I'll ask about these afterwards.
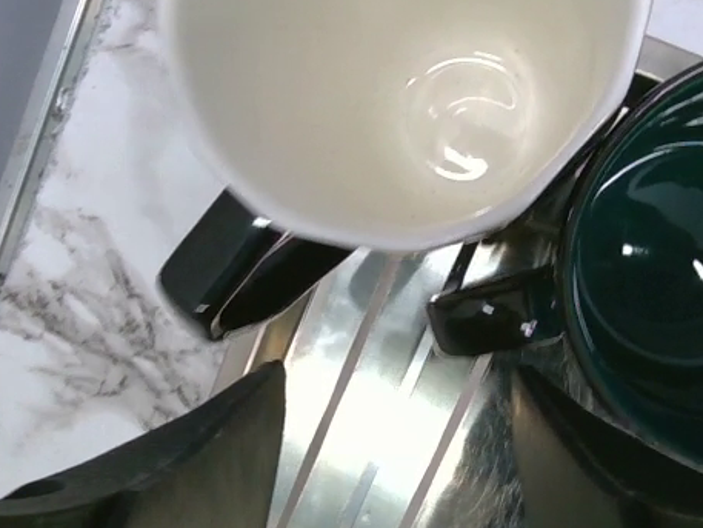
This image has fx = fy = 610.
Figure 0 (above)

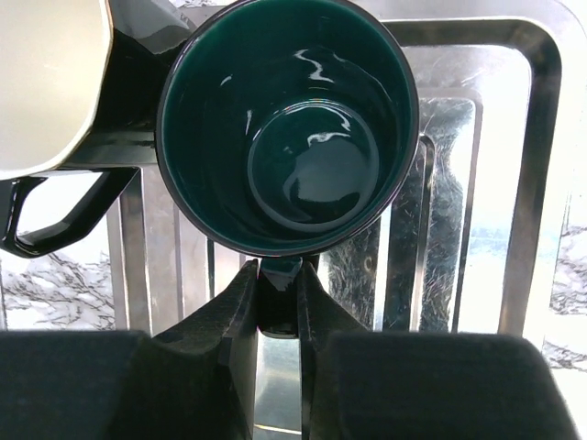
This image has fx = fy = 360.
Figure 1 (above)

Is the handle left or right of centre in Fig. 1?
left
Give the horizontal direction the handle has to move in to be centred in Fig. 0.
left
